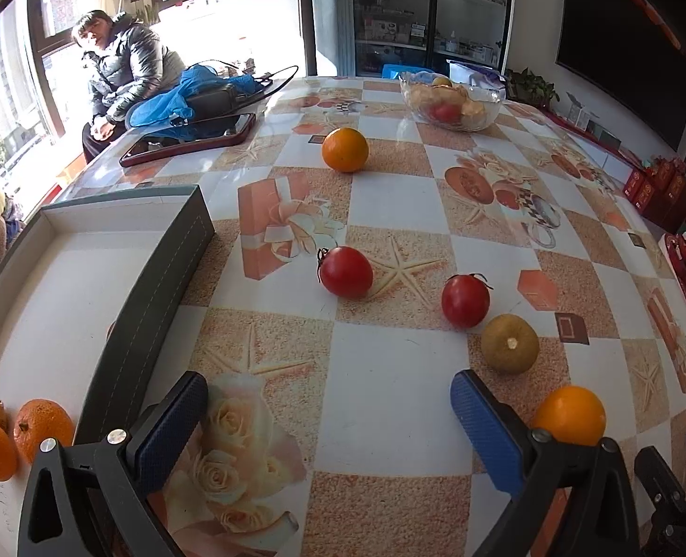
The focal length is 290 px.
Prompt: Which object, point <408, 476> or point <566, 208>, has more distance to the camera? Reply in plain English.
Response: Looks like point <566, 208>.

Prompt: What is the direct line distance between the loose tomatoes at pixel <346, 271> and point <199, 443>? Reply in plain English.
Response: Roughly 9.6 cm in a straight line.

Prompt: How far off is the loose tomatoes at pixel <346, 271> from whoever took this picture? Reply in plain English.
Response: Roughly 12.5 cm.

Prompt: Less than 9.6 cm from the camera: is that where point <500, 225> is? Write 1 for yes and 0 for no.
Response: 0

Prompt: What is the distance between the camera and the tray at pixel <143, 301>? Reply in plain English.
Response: Its depth is about 10.1 cm.

